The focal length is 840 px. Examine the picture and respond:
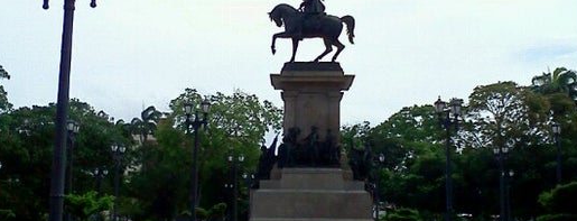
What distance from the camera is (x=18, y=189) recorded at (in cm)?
5600

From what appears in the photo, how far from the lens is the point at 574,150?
53.0 metres

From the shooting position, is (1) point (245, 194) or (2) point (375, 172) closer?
(2) point (375, 172)

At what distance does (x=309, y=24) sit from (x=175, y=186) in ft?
139

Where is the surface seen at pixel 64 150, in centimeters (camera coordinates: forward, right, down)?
(1125, -297, 53)

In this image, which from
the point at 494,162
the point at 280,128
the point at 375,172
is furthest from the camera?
the point at 280,128

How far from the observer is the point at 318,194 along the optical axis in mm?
26551

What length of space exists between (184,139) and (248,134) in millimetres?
4865

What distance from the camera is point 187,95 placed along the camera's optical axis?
6599cm

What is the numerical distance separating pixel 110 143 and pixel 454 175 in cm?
2552

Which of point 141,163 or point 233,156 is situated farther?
point 141,163

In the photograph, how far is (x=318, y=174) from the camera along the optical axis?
1064 inches

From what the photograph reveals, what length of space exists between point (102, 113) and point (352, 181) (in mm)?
47299

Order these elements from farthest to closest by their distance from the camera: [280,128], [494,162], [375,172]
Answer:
[280,128], [494,162], [375,172]

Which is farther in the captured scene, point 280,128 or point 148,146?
point 148,146

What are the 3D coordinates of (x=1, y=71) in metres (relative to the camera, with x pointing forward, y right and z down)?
(41.90, -14.16, -1.94)

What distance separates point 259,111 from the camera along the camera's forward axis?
6582 centimetres

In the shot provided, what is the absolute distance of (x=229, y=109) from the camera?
212 feet

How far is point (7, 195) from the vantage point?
54295mm

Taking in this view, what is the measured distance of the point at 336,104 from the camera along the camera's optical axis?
93.0 ft

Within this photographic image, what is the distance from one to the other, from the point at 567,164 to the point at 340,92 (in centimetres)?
2935

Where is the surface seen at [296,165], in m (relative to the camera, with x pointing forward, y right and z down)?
(27.39, 0.26, 1.79)

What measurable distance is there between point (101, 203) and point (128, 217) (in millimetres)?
55768
